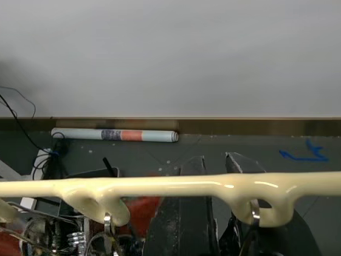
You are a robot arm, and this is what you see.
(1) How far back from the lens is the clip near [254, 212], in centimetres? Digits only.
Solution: 6.3
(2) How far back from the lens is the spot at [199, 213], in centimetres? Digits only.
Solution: 6.6
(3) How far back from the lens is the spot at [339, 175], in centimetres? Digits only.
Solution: 6.0
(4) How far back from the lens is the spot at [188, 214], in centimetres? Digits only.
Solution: 6.7
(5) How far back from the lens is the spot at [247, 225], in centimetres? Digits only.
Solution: 6.7
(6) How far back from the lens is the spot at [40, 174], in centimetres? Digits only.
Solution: 113.3
